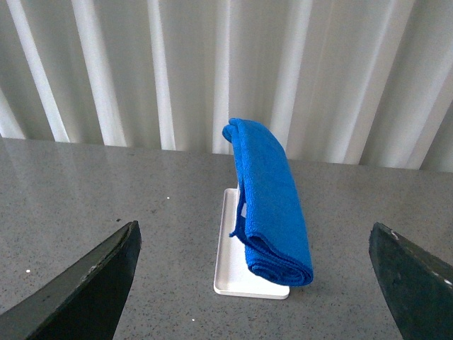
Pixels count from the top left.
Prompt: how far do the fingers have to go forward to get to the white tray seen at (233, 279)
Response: 0.203 m.

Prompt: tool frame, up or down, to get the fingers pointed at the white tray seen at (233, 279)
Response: Down.

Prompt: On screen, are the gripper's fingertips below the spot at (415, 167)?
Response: Yes.

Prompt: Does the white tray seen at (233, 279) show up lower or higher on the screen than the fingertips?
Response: Lower.

